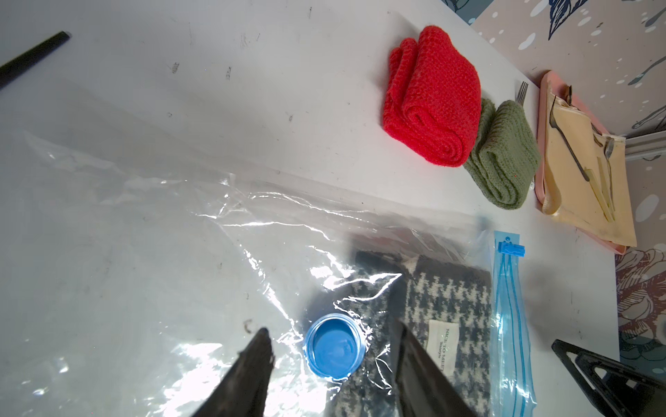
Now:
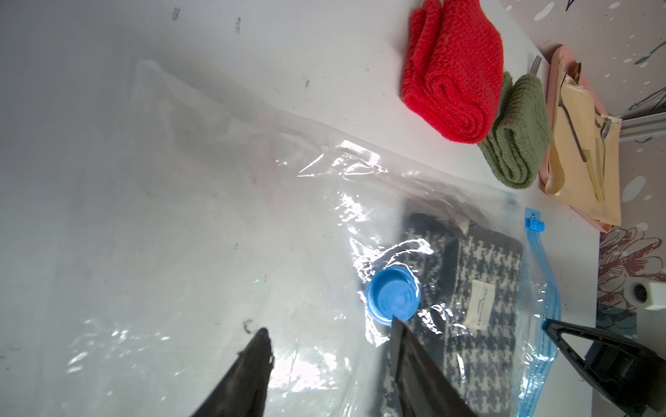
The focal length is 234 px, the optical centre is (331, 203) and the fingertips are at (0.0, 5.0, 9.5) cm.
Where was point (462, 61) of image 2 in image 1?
[435, 93]
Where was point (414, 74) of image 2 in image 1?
[392, 106]
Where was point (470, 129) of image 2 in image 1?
[451, 153]
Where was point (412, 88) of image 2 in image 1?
[391, 117]
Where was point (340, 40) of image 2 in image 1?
[322, 79]
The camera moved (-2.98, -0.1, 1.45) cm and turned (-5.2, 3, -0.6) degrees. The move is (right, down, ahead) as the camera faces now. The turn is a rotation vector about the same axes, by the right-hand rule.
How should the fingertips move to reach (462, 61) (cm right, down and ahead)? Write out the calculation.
Same point in image 1: (435, 93)
Lens distortion: small
Corrected for the turn = (435, 93) rotated by (5.2, -3, 0.6) degrees = (426, 70)
Parallax in x = 426 - 462 = -36 px
Pixels from centre = 426 - 331 = 95 px
Depth = (focal length * move right - pixels from centre * move ahead) / parallax = (234 * (-2.98) - 95 * 1.45) / (-36) = (-697.32 - 137.75) / (-36) = -835.07 / (-36) = 23.2 cm
Right of the camera: about 13.0 cm
Down from the camera: about -13.2 cm
Offset = (right, down, depth) - fingertips = (13.0, -13.2, 23.2) - (0.0, 5.0, 9.5) = (13.0, -18.2, 13.7) cm
If I closed now, would that point be between the fingertips? no
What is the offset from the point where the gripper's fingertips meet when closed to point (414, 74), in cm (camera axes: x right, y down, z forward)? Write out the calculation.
Same point in image 1: (392, 106)
Lens distortion: small
Corrected for the turn = (392, 106) rotated by (5.2, -3, 0.6) degrees = (383, 82)
Parallax in x = 383 - 414 = -31 px
Pixels from centre = 383 - 331 = 52 px
Depth = (focal length * move right - pixels from centre * move ahead) / parallax = (234 * (-2.98) - 52 * 1.45) / (-31) = (-697.32 - 75.4) / (-31) = -772.72 / (-31) = 24.9 cm
Right of the camera: about 8.8 cm
Down from the camera: about -12.8 cm
Offset = (right, down, depth) - fingertips = (8.8, -12.8, 24.9) - (0.0, 5.0, 9.5) = (8.8, -17.8, 15.4) cm
If I closed now, would that point be between the fingertips? no
